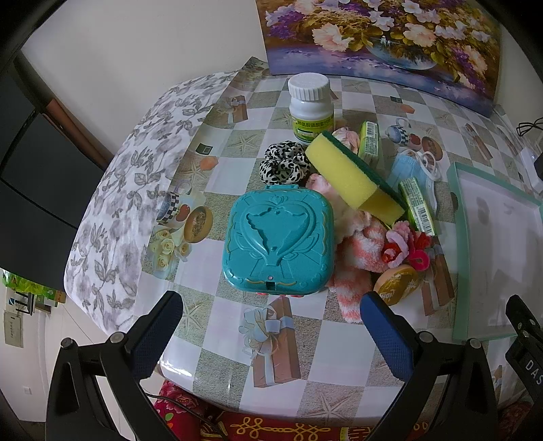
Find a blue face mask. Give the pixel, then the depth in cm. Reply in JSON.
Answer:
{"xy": [412, 170], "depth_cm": 21.0}

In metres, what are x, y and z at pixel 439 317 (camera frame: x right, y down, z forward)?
(0.191, 0.096, 0.163)

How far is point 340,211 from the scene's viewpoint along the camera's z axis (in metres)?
0.174

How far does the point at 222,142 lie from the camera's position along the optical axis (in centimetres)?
32.1

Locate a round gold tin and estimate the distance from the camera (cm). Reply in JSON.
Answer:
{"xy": [397, 283], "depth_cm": 16.0}

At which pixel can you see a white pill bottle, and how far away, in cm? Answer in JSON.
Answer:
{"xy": [311, 105], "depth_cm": 21.3}

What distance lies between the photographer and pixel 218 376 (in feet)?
0.625

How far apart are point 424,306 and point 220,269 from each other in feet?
0.800

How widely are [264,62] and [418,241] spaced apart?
578 mm

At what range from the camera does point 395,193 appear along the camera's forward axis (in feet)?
0.572

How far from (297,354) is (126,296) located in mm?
262

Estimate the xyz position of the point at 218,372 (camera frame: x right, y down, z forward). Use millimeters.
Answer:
(-59, 158, 192)

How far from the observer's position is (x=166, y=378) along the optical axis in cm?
19.8

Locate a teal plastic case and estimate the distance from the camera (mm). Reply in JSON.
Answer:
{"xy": [278, 237], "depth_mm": 145}

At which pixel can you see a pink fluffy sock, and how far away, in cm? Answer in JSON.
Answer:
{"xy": [353, 258], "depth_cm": 16.0}

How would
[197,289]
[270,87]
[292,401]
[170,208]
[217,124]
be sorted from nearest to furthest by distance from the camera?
[292,401], [197,289], [170,208], [217,124], [270,87]

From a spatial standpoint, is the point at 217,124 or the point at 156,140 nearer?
the point at 217,124

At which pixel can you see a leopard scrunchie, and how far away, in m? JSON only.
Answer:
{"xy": [283, 165], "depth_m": 0.228}

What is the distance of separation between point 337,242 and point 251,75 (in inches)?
18.47

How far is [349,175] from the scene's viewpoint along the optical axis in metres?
0.132

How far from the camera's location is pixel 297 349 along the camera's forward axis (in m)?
0.189

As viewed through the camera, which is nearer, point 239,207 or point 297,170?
point 239,207

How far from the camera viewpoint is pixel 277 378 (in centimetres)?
17.8
